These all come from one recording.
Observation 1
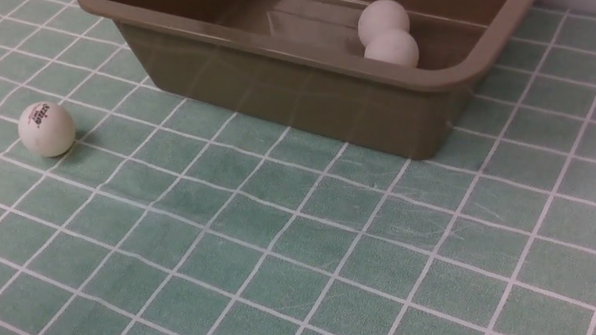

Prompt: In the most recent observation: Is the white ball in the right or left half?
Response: left

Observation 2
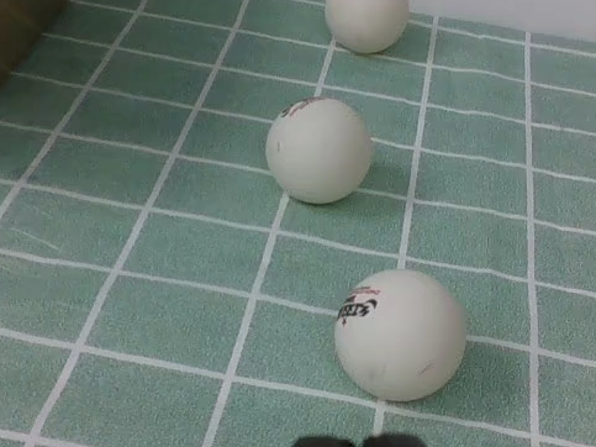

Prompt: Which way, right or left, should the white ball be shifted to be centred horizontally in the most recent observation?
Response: left

